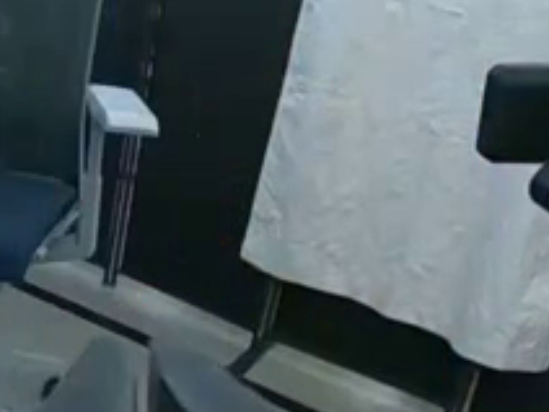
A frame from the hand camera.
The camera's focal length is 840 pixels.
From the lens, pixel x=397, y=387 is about 250.5 centimeters away.
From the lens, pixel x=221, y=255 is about 262.7 centimeters away.
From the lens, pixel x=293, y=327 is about 260.3 centimeters away.
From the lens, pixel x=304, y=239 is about 249.7 centimeters away.
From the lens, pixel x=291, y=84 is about 242.9 centimeters away.
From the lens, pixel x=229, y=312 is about 265.7 centimeters away.
